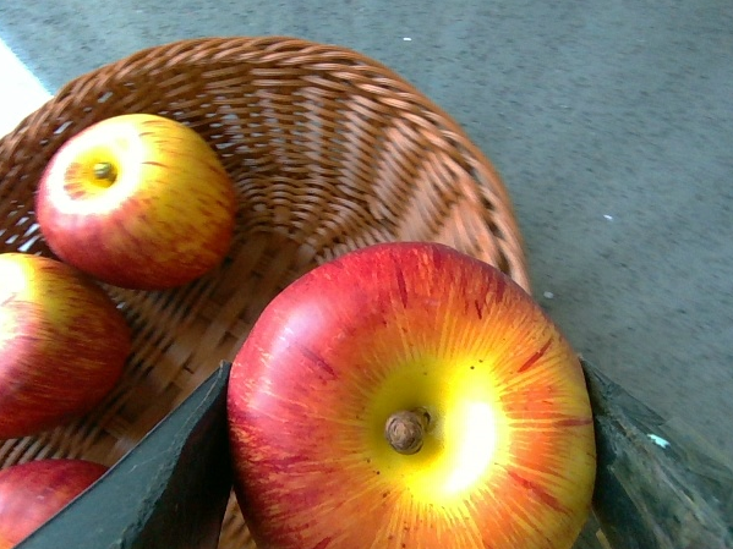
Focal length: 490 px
Question: From this vantage point, how far off is pixel x=360, y=164?
A) 103.7 cm
B) 214.8 cm
C) 50.1 cm
D) 24.2 cm
Answer: D) 24.2 cm

Question: Check which of pixel x=420, y=67 and pixel x=550, y=259 is farther from the camera.
A) pixel x=550, y=259
B) pixel x=420, y=67
Answer: B) pixel x=420, y=67

Question: depth of pixel x=266, y=389
A) 13.0 cm
B) 7.8 cm
C) 21.9 cm
Answer: B) 7.8 cm

Question: Looking at this photo, what's the depth of pixel x=130, y=468?
A) 10.9 cm
B) 6.7 cm
Answer: B) 6.7 cm

Question: What is the distance between the camera and pixel x=350, y=317?
A) 3.5 cm
B) 2.3 cm
C) 5.2 cm
D) 7.9 cm
Answer: D) 7.9 cm

Question: What's the distance to pixel x=622, y=454 from the camera position?
A) 4.9 cm
B) 8.1 cm
Answer: B) 8.1 cm

